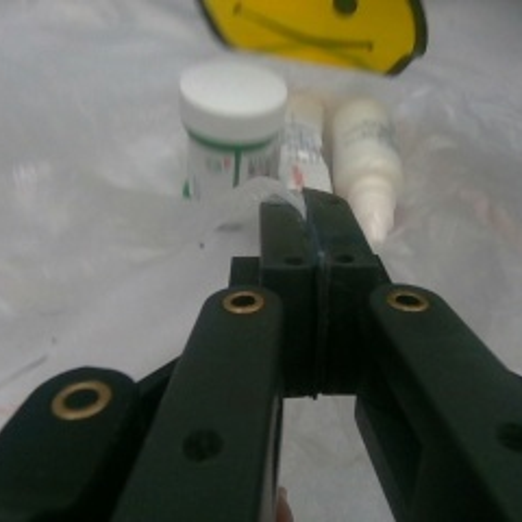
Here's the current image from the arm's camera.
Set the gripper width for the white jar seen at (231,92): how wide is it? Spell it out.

Forty millimetres.

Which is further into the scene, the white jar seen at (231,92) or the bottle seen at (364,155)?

The bottle.

